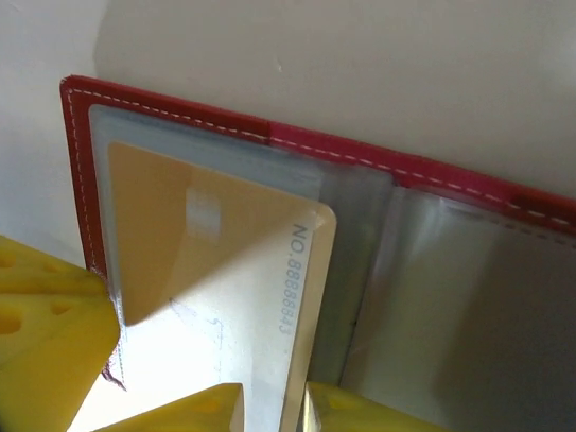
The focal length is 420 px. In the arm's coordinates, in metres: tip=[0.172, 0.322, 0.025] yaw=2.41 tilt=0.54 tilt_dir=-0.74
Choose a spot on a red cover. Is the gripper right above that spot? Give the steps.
Red cover: at (526, 204)
Where the gripper would land: (276, 401)
Gap right in the picture ≈ 0.037 m
Gap up in the picture ≈ 0.052 m
Picture right, in the arm's axes = (cos(yaw), sin(yaw)) = (cos(2.41), sin(2.41)) = (-0.744, 0.668)
Picture up, in the arm's axes = (-sin(yaw), cos(yaw)) = (-0.668, -0.744)
Move = gap right × picture right + gap up × picture up = 0.037 × (-0.744, 0.668) + 0.052 × (-0.668, -0.744) = (-0.062, -0.014) m
Goal = tip + move = (0.172, 0.322) + (-0.062, -0.014) = (0.110, 0.308) m
Length of the move = √((-0.062)² + (-0.014)²) = 0.064 m
Lined up (within 0.02 m)? 0.064 ≥ 0.02, so no
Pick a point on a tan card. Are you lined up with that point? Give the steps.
Tan card: at (222, 260)
Where the gripper would land: (276, 401)
Gap right in the picture ≈ -0.013 m
Gap up in the picture ≈ 0.033 m
Picture right, in the arm's axes = (cos(yaw), sin(yaw)) = (cos(2.41), sin(2.41)) = (-0.744, 0.668)
Picture up, in the arm's axes = (-sin(yaw), cos(yaw)) = (-0.668, -0.744)
Move = gap right × picture right + gap up × picture up = -0.013 × (-0.744, 0.668) + 0.033 × (-0.668, -0.744) = (-0.012, -0.033) m
Goal = tip + move = (0.172, 0.322) + (-0.012, -0.033) = (0.160, 0.289) m
Length of the move = √((-0.012)² + (-0.033)²) = 0.035 m
Lined up (within 0.02 m)? 0.035 ≥ 0.02, so no
